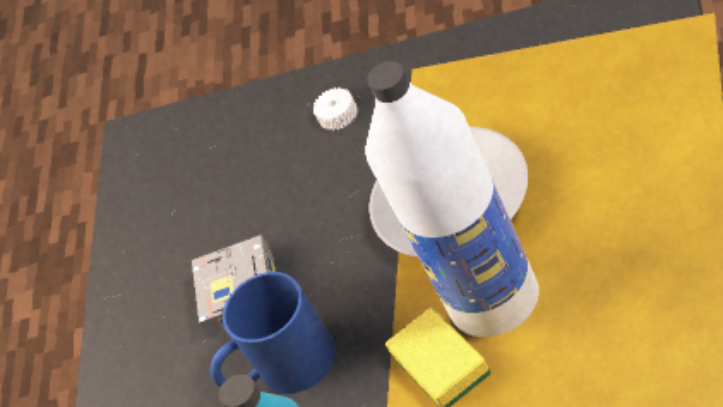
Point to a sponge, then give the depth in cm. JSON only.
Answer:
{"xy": [437, 358], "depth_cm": 141.2}

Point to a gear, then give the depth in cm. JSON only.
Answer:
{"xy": [334, 108], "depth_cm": 167.0}

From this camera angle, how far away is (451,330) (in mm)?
1426

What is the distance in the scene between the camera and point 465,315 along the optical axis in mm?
1420

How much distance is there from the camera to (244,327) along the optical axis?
1.481 m

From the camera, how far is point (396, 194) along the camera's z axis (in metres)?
1.295

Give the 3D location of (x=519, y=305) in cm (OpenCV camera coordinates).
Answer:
(14.4, 9.2, 142.0)

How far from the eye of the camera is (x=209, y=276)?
1.566m

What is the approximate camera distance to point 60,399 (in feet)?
8.460

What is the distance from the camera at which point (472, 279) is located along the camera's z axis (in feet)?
4.500

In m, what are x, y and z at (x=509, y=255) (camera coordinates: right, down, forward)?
(0.130, 0.046, 1.380)

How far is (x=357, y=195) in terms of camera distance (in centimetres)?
160.7
